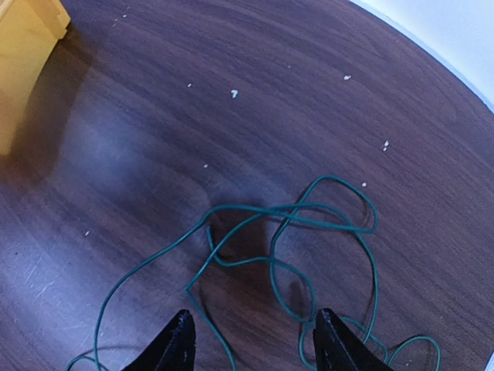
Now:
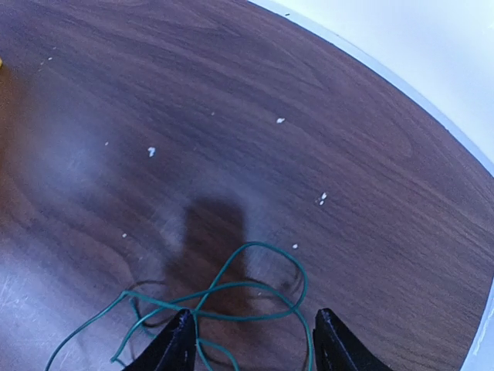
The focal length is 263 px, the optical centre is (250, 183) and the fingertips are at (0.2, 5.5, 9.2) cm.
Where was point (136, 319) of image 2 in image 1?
[211, 249]
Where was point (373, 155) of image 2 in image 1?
[425, 115]
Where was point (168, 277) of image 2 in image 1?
[247, 204]
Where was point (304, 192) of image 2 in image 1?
[370, 138]
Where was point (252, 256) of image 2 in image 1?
[328, 190]
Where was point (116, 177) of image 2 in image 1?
[199, 114]
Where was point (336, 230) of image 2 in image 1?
[398, 175]
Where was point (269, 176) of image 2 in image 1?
[341, 122]
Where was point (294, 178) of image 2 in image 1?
[361, 125]
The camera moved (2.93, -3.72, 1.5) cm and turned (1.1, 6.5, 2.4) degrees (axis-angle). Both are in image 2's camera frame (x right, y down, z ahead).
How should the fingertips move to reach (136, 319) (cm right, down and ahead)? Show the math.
Same point in image 1: (211, 249)
Lens distortion: too large to triangulate
Estimated depth ≈ 13.1 cm
Right of the camera ≈ -6.8 cm
Down from the camera ≈ 8.1 cm
From the fingertips = (right, down, depth) - fingertips = (-6.8, 8.1, 13.1) - (0.2, 5.5, 9.2) = (-7.0, 2.6, 3.9) cm
Between the fingers? no
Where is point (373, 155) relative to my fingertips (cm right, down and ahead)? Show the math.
Same point in image 1: (425, 115)
Lens distortion: too large to triangulate
Estimated depth ≈ 18.0 cm
Right of the camera ≈ 9.2 cm
Down from the camera ≈ -2.1 cm
From the fingertips = (right, down, depth) - fingertips = (9.2, -2.1, 18.0) - (0.2, 5.5, 9.2) = (9.0, -7.6, 8.8) cm
Between the fingers? no
